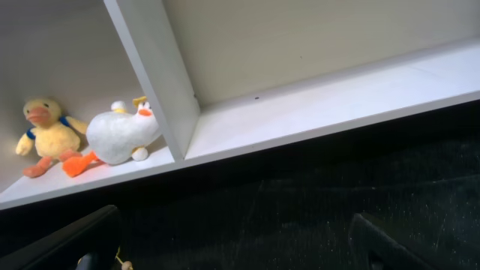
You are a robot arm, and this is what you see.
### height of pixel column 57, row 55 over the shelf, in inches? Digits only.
6.4

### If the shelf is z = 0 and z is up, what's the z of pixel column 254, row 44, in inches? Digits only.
3.5

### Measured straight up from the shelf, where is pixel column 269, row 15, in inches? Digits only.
5.0

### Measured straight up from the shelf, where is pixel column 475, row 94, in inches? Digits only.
0.0

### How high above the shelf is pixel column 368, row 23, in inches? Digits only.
2.8

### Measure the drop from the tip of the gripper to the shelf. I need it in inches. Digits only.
3.2

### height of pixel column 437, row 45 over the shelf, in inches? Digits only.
0.0

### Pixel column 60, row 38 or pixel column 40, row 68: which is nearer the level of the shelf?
pixel column 40, row 68

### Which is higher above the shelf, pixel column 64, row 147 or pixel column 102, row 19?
pixel column 102, row 19

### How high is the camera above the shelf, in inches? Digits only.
6.0

